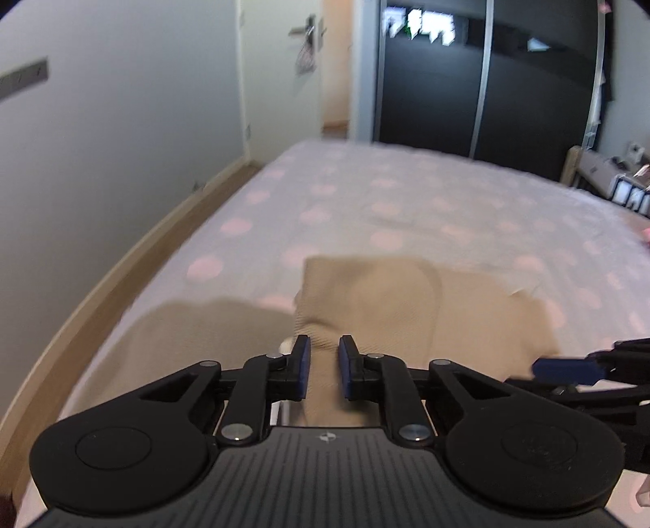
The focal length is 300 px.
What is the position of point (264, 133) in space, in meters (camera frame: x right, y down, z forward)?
(-0.449, -1.001, 2.039)

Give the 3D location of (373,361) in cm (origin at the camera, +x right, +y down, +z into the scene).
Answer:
(1.7, 3.2, 10.1)

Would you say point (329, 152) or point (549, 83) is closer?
point (329, 152)

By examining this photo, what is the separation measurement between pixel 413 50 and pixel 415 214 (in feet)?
5.258

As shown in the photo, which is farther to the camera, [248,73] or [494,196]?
[248,73]

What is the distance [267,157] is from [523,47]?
2.078m

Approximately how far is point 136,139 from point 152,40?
53.8 centimetres

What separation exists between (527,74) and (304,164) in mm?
1792

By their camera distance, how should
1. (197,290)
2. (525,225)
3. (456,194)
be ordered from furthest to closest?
(456,194), (525,225), (197,290)

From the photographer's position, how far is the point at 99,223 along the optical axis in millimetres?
1073

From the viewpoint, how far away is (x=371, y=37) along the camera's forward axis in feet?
5.005

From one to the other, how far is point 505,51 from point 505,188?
1.369 metres

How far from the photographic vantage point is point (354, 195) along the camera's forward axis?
77.4 centimetres

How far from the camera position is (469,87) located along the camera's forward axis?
158.9 cm

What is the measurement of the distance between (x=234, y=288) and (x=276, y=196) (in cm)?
34.9

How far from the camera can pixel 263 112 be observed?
1913mm

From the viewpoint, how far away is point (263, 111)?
75.36 inches

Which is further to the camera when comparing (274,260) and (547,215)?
(547,215)

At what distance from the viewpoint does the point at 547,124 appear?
1.528 m

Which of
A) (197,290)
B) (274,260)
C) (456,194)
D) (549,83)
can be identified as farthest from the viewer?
(549,83)

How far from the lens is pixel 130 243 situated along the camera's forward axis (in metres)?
1.307

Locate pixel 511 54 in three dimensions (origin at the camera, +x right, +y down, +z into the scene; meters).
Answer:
(1.237, -1.433, 1.335)

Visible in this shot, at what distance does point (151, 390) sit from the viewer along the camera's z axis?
0.070m
